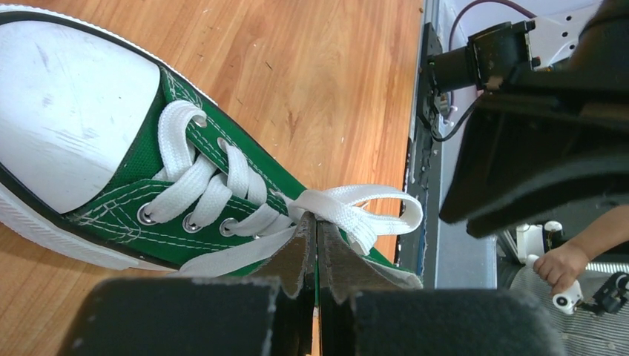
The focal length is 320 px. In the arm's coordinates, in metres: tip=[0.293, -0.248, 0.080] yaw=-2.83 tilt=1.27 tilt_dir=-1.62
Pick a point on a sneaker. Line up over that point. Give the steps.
Sneaker: pixel (142, 187)
Where the gripper would land: (317, 218)
Offset right in the image ~ -0.068 m
Offset up in the image ~ 0.006 m
Image right, in the arm's axes = (cos(yaw), sin(yaw)) = (cos(-2.83), sin(-2.83)) = (-0.952, -0.307)
Image up, in the arm's axes = (-sin(yaw), cos(yaw)) = (0.307, -0.952)
Move = offset right * image right + offset up * image up = -0.068 * (-0.952, -0.307) + 0.006 * (0.307, -0.952) = (0.067, 0.015) m
Target = tip + move = (0.293, -0.248) + (0.067, 0.015) = (0.360, -0.233) m
Length of the move = sqrt(0.067**2 + 0.015**2) = 0.069 m
Lined up already (within 0.02 m)? 0.069 >= 0.02, so no
